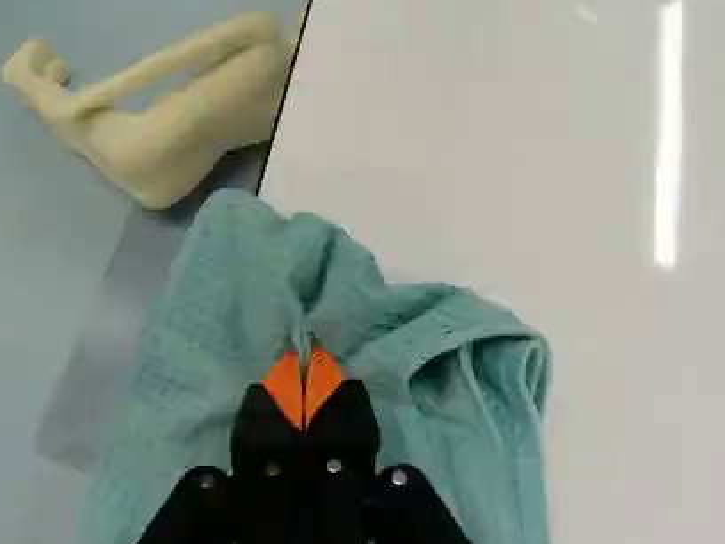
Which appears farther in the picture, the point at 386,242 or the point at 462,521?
the point at 386,242

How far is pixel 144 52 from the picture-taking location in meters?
1.24

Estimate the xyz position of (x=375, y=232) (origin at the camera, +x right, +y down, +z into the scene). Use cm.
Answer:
(0.6, -1.9, 21.5)

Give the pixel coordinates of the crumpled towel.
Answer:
(462, 388)

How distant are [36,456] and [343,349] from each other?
3.431 ft

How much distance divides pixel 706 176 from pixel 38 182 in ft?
4.54

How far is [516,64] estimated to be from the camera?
0.848 ft

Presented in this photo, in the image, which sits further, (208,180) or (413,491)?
(208,180)

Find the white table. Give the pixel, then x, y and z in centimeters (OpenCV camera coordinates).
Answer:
[462,68], at (5.5, -11.4, 25.5)

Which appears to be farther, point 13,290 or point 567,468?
point 13,290

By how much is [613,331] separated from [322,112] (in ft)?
0.59

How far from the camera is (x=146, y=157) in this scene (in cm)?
84.3

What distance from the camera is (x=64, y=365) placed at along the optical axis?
915mm

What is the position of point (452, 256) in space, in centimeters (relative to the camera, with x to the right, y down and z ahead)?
(4.2, -0.7, 21.4)

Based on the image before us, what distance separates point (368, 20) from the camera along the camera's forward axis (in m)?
0.27

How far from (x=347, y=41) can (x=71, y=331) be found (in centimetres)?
101.9

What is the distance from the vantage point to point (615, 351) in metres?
0.20

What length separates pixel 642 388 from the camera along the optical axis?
0.20 metres

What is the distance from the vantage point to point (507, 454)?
18.1 centimetres
